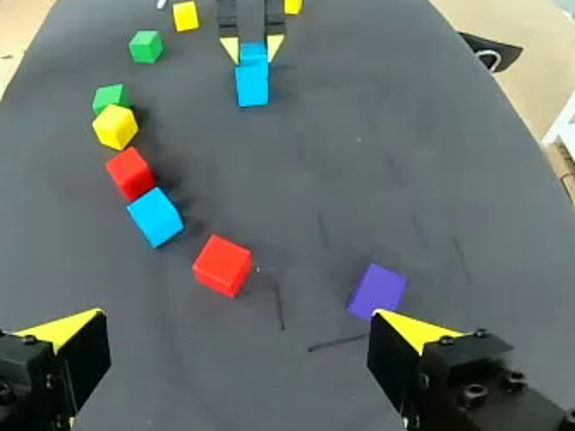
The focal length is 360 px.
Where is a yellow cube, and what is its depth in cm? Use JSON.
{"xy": [115, 124], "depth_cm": 32.5}
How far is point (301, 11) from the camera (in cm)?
48.3
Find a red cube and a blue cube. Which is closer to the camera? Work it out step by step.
Red cube: pixel (223, 265), depth ≈ 24.6 cm
Blue cube: pixel (155, 213), depth ≈ 27.1 cm
Compare the depths: 24.6 < 27.1
Answer: red cube
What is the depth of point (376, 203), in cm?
30.2
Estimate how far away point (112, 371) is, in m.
0.230
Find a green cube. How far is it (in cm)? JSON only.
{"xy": [146, 45], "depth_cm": 40.4}
